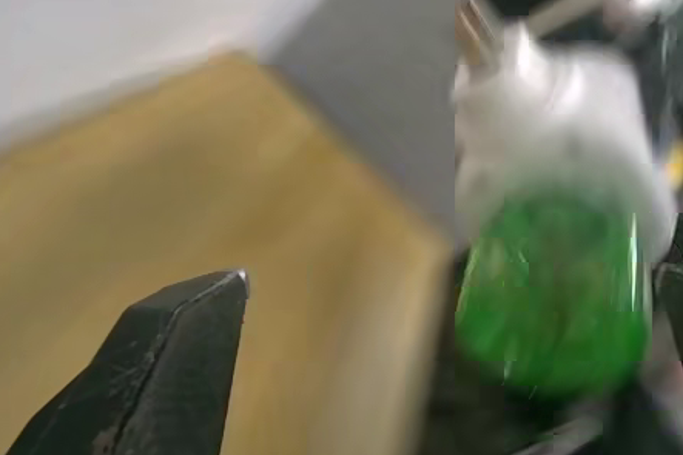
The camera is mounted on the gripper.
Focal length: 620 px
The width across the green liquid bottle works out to 1.5 inches.
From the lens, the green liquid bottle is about 4.8 inches away.
